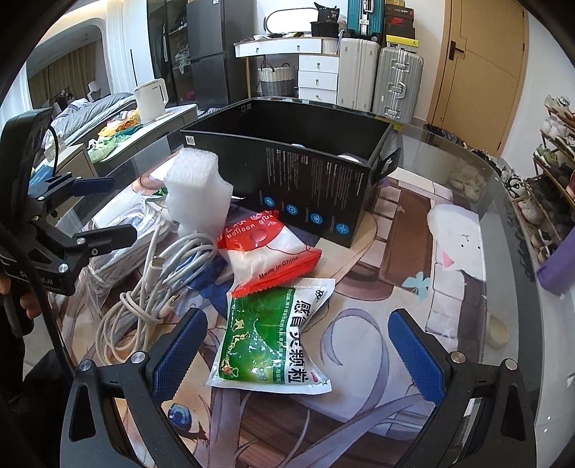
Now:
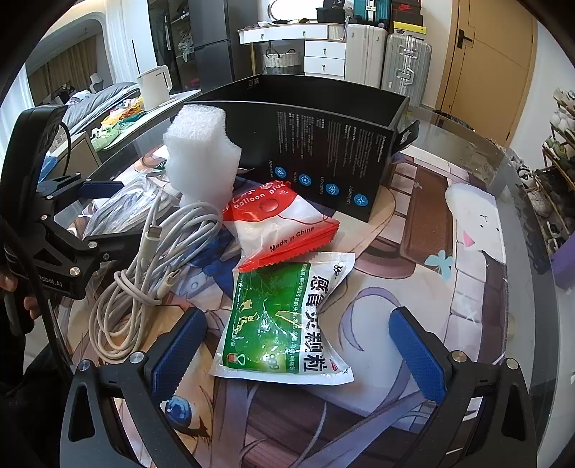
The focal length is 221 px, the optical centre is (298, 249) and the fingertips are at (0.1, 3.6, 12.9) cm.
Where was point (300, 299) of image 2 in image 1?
[285, 321]
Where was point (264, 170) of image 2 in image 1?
[255, 199]
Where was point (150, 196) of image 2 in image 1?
[149, 221]
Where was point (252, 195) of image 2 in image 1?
[243, 226]
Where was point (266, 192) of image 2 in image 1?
[256, 222]
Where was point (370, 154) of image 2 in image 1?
[349, 189]
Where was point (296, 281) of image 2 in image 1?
[282, 304]
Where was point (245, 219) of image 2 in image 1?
[237, 248]
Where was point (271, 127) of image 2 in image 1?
[260, 161]
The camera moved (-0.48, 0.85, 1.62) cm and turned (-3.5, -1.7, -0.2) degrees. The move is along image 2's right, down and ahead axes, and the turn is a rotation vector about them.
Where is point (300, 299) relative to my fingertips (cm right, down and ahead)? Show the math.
In image 1: (285, 321)
Lens distortion: small
Without the rotation = (285, 321) rotated by (3.5, 1.7, 0.2) degrees = (292, 306)
Shift in x = 292 − 300 = -8 px, too small to triangulate
Depth by eye ≈ 10.5 cm
Right of the camera = (x − centre x) × depth ÷ focal length = (300 − 298) × 10.5 ÷ 221 = 0.1 cm
Down from the camera = (y − centre y) × depth ÷ focal length = (299 − 249) × 10.5 ÷ 221 = 2.4 cm
Offset = (right, down, depth) − fingertips = (0.1, 2.4, 10.5) − (0.1, 3.6, 12.9) = (0.0, -1.2, -2.4) cm
If I closed now, would that point be between the fingertips? maybe
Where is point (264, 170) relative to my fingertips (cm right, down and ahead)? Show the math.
In image 1: (255, 199)
Lens distortion: too large to triangulate
Depth by eye ≈ 16.8 cm
Right of the camera ≈ -2.7 cm
Down from the camera ≈ -6.3 cm
Offset = (right, down, depth) − fingertips = (-2.7, -6.3, 16.8) − (0.1, 3.6, 12.9) = (-2.8, -9.9, 3.9) cm
If I closed now, would that point be between the fingertips? no
